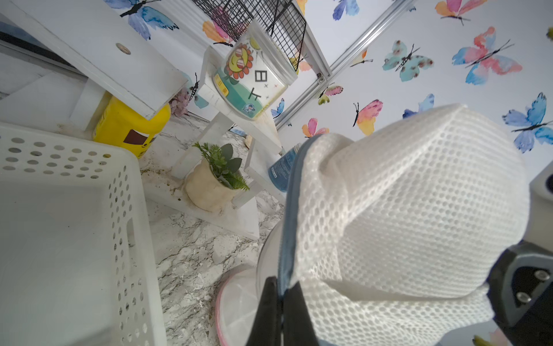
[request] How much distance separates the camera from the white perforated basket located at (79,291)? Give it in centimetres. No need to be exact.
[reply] 22
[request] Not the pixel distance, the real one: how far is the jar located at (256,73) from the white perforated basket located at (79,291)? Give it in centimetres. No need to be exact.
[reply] 32
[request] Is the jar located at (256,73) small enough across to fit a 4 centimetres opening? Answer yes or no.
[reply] no
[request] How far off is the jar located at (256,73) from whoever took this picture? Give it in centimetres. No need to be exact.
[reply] 24
